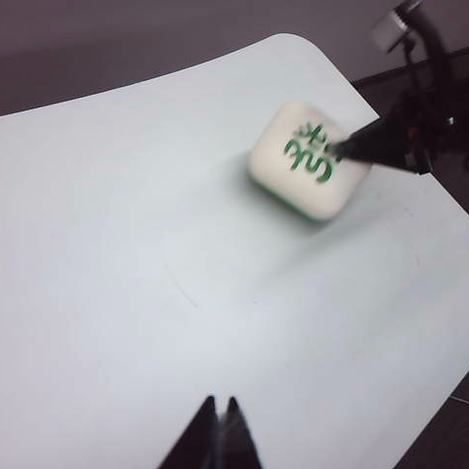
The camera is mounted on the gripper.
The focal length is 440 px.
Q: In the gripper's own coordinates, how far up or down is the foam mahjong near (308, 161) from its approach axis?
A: down: 54 mm
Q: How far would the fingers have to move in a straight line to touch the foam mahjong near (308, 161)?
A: 319 mm
